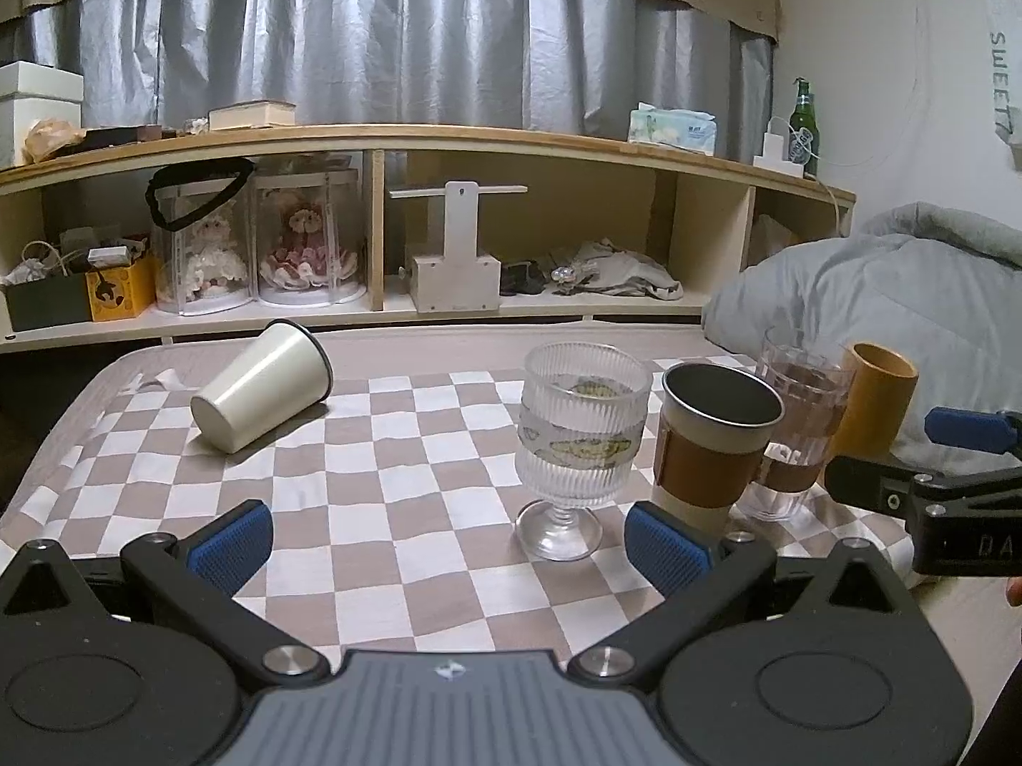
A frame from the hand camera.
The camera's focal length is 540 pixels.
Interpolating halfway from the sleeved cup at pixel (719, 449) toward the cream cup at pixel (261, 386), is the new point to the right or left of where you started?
Left
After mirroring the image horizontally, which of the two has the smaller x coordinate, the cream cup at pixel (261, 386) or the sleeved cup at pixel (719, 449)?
The sleeved cup
